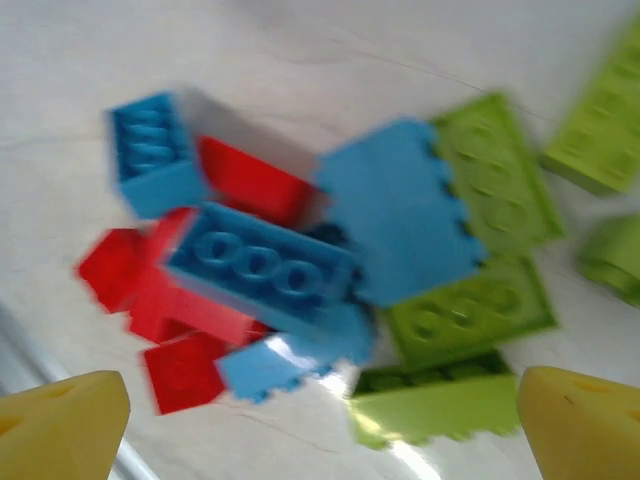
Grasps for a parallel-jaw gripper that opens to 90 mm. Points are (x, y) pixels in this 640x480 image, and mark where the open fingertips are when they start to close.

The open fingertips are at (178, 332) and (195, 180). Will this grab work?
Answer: No

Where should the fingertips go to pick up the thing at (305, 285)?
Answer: [[243, 335], [289, 196]]

